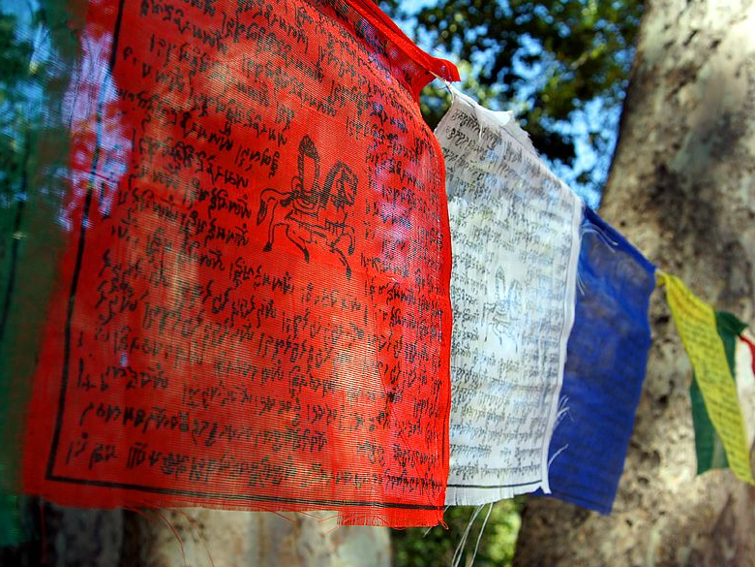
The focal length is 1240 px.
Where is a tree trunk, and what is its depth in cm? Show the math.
Location: (250, 541)
Endpoints: (126, 537), (389, 547)
Span in the image = sqrt((389 - 126)^2 + (547 - 537)^2) = 263 px
Physical span ≈ 60.0 cm
Depth = focal length * physical span / span in the image = 1240 * 60.0 / 263 = 282.9 cm
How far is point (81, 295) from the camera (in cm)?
137.5
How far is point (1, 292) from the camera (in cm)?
133.7
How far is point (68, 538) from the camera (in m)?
2.779
